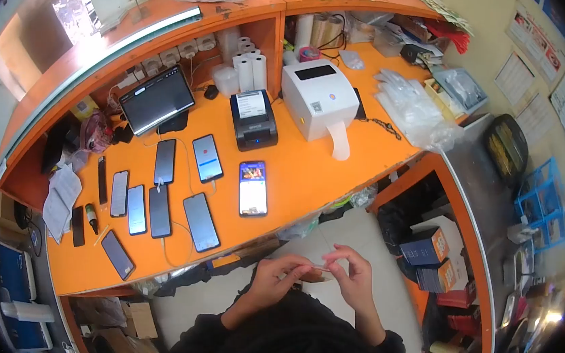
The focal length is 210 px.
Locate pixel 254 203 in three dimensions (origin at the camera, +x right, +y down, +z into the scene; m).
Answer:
(-0.076, 0.075, 0.574)

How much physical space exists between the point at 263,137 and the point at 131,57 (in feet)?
1.436

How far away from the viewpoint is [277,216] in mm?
566

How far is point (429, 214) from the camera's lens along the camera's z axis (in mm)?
1044

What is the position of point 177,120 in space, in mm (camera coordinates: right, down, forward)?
(-381, -200, 676)

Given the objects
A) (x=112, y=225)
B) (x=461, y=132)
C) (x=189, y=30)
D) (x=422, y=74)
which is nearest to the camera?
(x=189, y=30)

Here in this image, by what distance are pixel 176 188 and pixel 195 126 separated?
0.760 ft

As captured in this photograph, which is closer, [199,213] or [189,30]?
[189,30]

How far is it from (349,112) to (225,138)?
401mm

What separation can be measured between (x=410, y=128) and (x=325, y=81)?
1.295 feet

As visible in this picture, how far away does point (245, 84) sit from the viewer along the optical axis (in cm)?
69.8

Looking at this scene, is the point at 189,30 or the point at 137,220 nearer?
the point at 189,30

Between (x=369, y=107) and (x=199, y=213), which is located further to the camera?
(x=369, y=107)

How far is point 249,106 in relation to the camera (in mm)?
596

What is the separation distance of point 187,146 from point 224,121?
0.152 m

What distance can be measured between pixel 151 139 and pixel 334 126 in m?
0.637

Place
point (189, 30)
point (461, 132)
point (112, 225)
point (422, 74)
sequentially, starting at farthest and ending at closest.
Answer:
point (422, 74) → point (461, 132) → point (112, 225) → point (189, 30)

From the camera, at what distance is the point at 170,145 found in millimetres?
640

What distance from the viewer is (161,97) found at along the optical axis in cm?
57.8

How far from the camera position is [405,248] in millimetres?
1082

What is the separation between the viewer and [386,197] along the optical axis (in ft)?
3.456

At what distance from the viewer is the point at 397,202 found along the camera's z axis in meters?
1.248

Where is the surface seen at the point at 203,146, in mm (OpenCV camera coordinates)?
(-254, -96, 641)
